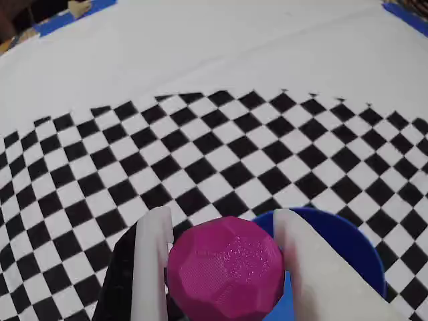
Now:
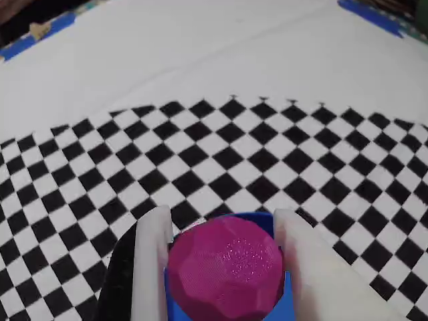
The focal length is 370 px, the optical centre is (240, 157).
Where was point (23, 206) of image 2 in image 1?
[56, 188]
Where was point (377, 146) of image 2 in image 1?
[419, 151]
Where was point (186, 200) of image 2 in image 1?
[234, 192]
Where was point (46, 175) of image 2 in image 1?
[84, 157]
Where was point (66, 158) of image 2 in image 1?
[107, 141]
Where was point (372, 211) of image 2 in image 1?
[413, 214]
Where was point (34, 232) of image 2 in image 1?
[67, 215]
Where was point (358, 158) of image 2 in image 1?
[401, 161]
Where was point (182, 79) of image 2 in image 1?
[231, 69]
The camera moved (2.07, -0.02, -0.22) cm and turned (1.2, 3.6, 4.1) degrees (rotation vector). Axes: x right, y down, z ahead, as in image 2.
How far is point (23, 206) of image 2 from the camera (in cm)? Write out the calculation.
In image 1: (56, 188)
Lens distortion: too large to triangulate
Depth ≈ 25.4 cm
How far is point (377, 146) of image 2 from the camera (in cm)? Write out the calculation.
In image 1: (419, 151)
Lens distortion: too large to triangulate
Depth ≈ 30.6 cm
